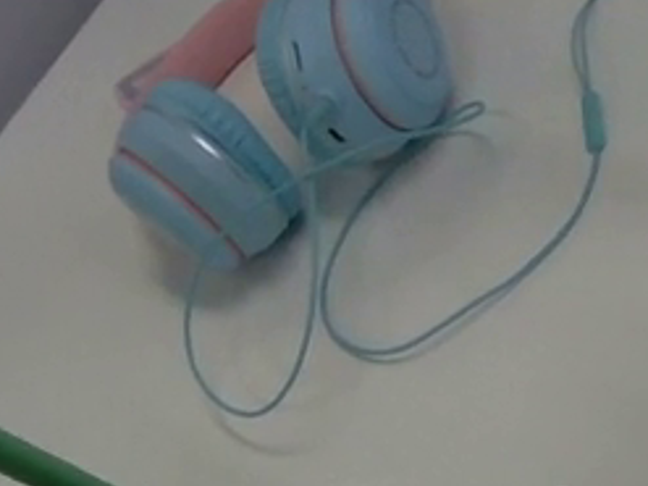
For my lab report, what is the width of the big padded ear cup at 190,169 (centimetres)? ~7.5 centimeters
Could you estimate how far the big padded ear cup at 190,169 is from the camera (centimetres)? ~40.9 centimeters
